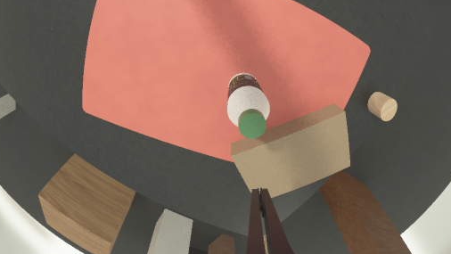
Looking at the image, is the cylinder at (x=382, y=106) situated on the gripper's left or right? Right.
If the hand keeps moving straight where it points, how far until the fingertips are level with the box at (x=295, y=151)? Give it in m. Approx. 0.227 m.
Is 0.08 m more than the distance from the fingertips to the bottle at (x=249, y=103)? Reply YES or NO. NO.
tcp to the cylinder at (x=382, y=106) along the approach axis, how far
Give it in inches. Approx. 8.6 in.
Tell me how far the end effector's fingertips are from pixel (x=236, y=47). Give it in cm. Approx. 26.1 cm.
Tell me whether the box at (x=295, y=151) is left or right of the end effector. Right.
